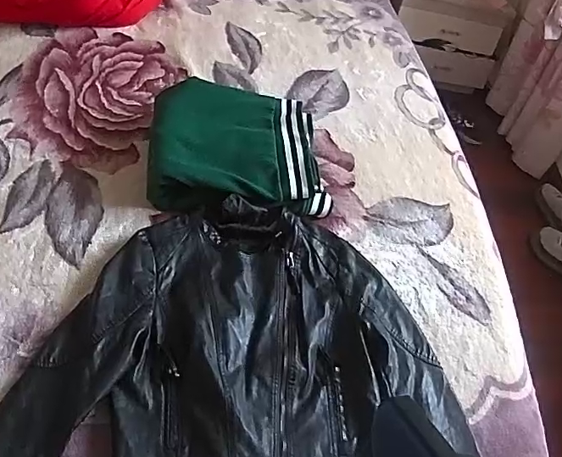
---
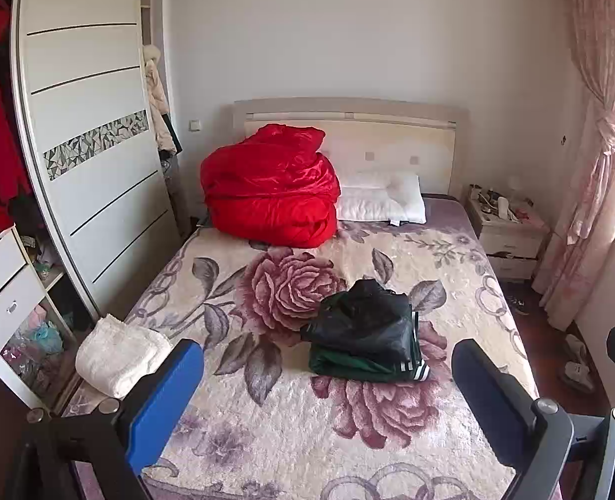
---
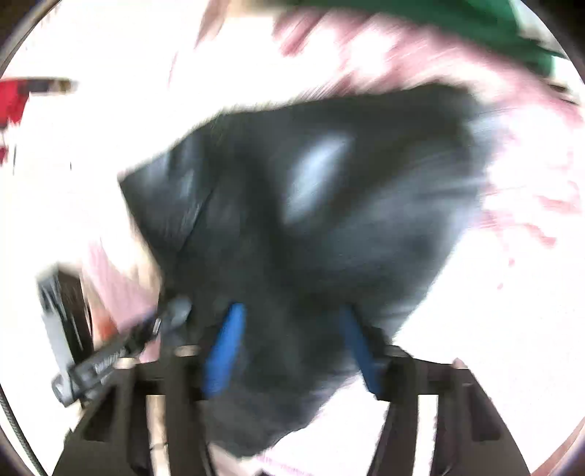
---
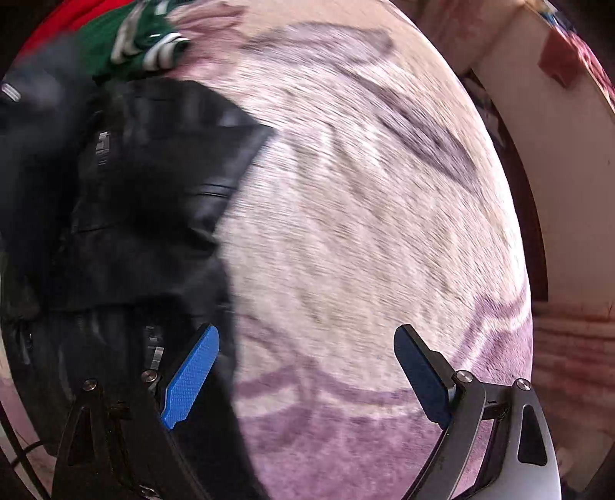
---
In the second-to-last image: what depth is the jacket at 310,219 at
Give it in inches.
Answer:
The camera is 6.0 inches from the jacket at 310,219.
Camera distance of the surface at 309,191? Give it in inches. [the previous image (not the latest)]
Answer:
It's about 5.9 inches away.
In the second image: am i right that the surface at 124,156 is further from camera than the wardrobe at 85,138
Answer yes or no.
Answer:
Yes.
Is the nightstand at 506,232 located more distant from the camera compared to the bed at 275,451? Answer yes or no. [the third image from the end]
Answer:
Yes.
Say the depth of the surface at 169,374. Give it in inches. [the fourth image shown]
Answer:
The camera is 2.8 inches from the surface at 169,374.
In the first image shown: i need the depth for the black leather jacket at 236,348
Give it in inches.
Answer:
32.4 inches from the camera.
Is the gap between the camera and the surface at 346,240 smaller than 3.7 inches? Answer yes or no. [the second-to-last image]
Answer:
No.
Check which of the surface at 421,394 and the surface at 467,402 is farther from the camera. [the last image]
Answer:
The surface at 421,394 is farther.
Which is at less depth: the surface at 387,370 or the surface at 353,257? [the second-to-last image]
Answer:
Pretty sure it's the surface at 387,370.
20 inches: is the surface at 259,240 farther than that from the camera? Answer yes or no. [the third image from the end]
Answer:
Yes.
